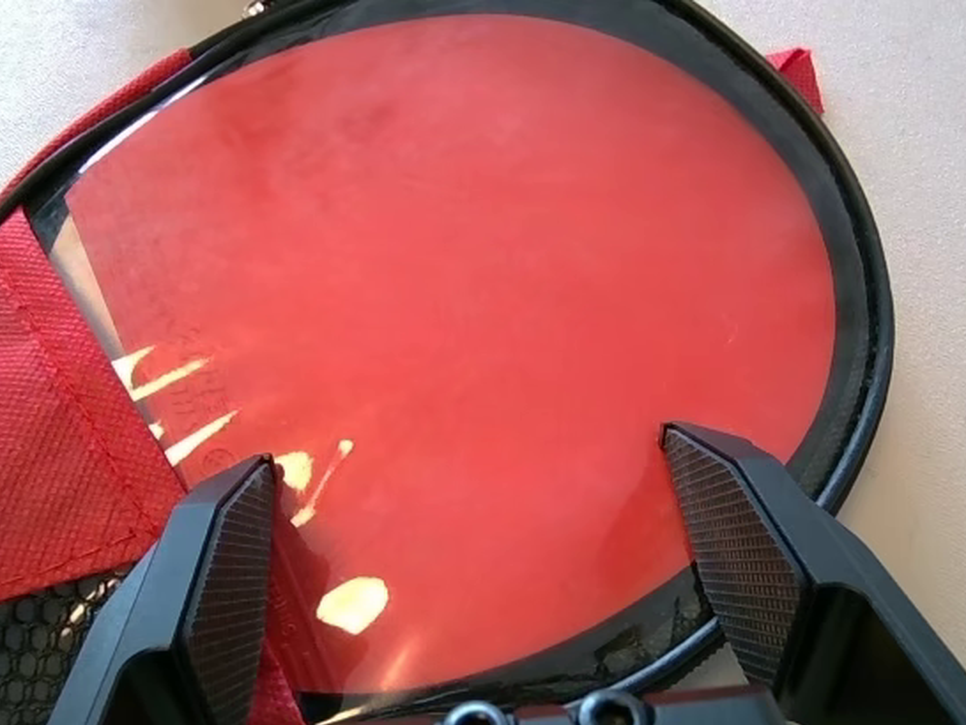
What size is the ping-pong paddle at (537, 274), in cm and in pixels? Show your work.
Real size ~ 13.7 cm
Opposite edges: (186, 478), (765, 143)
Size in the image = sqrt((765 - 186)**2 + (478 - 143)**2) = 669 px
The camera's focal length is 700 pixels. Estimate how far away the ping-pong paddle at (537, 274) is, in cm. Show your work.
Distance from the camera = focal length * real size / size in the image = 700 * 13.7 / 669 = 14.3 cm
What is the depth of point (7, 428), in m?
0.129
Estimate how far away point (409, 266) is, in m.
0.140
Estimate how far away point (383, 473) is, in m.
0.126
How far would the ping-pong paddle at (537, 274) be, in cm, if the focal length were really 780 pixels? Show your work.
Distance from the camera = focal length * real size / size in the image = 780 * 13.7 / 669 = 16.0 cm
